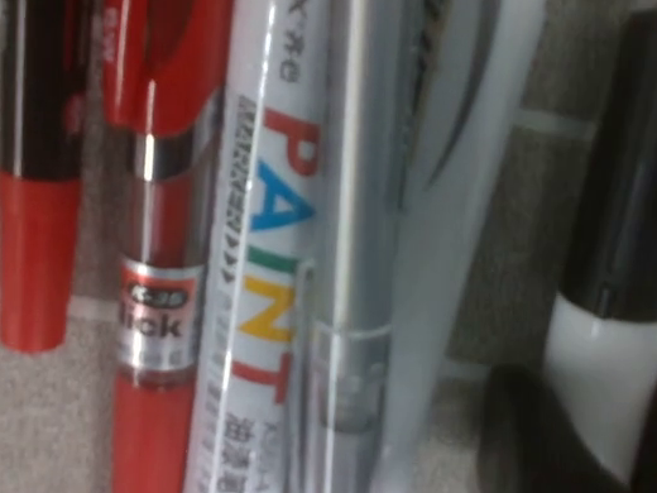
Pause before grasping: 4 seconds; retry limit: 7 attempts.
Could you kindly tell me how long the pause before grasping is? 4 seconds
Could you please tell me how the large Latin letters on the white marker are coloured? The letters are printed in several different colours, including red, blue, green and yellow.
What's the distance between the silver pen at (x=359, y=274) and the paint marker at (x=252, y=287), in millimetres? 14 millimeters
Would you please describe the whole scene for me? Several pens and markers are lined up roughly side by side in a slightly blurry close-up. They include red, white, silver and black ones, and a grey surface with pale lines is visible behind them.
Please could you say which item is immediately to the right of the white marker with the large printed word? A silver pen
